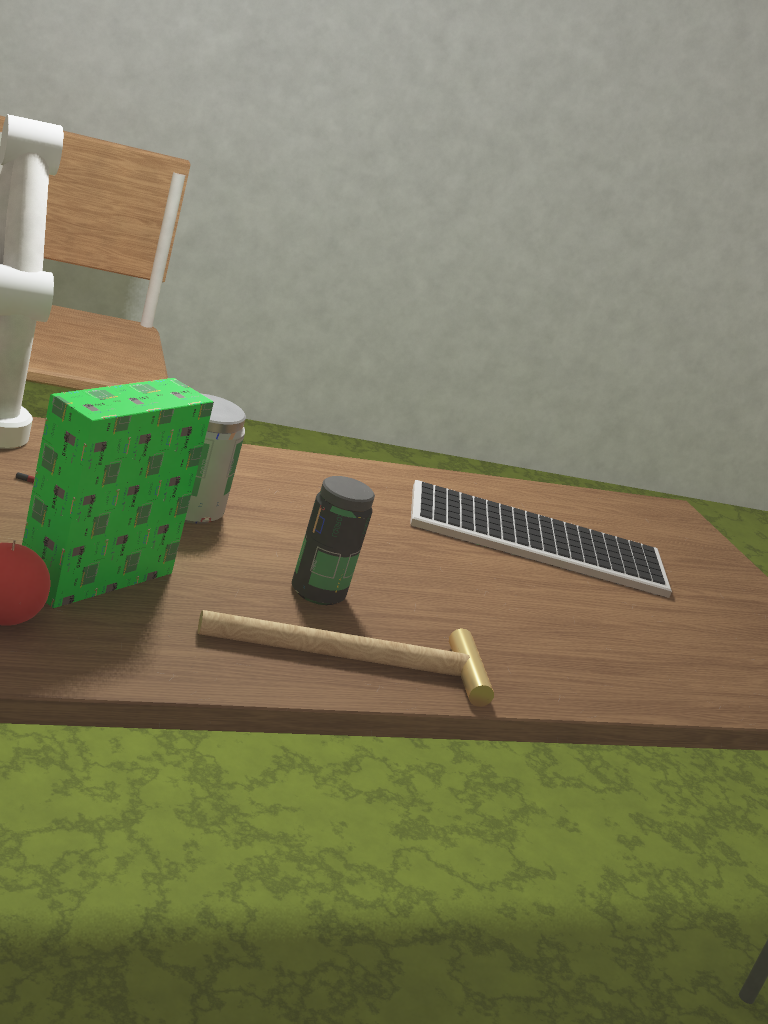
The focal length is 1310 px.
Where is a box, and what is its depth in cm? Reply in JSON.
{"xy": [114, 485], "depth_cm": 128.1}
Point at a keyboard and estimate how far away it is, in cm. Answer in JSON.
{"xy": [538, 538], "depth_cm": 175.1}
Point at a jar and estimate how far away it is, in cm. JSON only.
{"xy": [333, 540], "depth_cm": 141.6}
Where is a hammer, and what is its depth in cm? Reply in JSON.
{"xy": [360, 648], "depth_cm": 135.6}
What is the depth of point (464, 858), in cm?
235.9
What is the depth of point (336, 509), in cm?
140.5
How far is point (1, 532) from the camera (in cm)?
140.1
